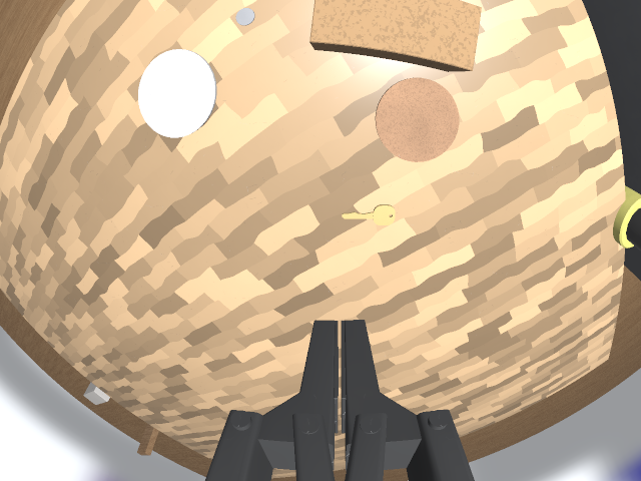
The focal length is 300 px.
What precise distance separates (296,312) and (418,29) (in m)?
0.352

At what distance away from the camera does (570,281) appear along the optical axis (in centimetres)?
36.2

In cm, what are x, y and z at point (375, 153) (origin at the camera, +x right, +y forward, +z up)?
(5.4, 29.2, 8.7)

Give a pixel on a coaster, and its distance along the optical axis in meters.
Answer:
(417, 119), 0.268 meters

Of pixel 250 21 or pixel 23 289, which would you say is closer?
pixel 250 21

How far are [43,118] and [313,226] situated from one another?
0.409 meters

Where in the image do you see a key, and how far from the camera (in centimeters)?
(377, 214), 32.1 centimeters

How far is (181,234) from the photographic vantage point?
34.8 centimetres

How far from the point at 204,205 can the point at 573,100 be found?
1.474 feet

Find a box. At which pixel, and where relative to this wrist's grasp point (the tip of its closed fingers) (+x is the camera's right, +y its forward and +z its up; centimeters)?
[400,30], offset (5.1, 8.8, 18.9)

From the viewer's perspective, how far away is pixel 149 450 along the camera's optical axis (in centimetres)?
127.1

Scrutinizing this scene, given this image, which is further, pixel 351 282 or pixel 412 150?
pixel 351 282

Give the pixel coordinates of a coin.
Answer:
[245,16]

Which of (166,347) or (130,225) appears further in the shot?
(166,347)

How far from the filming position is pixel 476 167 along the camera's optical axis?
0.291 meters

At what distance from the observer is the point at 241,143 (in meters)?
0.292

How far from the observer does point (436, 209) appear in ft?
1.044

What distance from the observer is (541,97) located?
24.3cm

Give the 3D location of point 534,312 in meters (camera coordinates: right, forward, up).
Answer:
(0.343, 0.394, -0.116)

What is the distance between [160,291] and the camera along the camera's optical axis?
1.301 feet

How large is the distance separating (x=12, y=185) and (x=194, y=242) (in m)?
0.380
